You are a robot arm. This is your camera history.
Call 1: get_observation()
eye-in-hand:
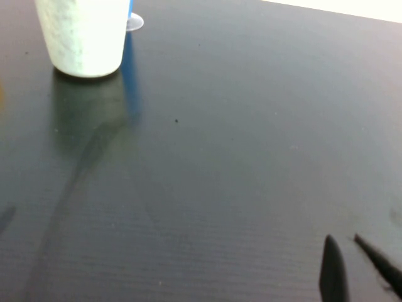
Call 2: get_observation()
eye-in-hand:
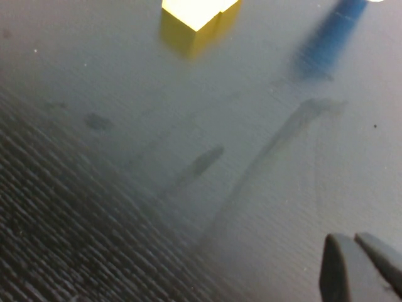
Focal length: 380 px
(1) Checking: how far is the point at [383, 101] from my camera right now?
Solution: 332 millimeters from the camera.
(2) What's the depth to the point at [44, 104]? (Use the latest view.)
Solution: Approximately 252 millimeters.
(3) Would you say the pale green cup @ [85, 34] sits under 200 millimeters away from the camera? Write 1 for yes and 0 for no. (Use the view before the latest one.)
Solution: 0
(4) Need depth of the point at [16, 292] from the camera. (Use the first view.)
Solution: I'd say 186 millimeters.
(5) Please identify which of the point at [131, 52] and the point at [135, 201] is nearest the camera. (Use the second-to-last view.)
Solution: The point at [135, 201], I think.
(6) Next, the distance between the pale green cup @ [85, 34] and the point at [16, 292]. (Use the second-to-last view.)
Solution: Close to 199 millimeters.
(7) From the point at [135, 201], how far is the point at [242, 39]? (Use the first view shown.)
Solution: 281 millimeters or so.
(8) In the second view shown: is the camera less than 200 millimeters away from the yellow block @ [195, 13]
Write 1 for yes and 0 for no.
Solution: 0
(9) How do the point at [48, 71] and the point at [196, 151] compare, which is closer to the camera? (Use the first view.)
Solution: The point at [196, 151] is closest.
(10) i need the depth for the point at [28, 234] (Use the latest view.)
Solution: 214 millimeters from the camera.
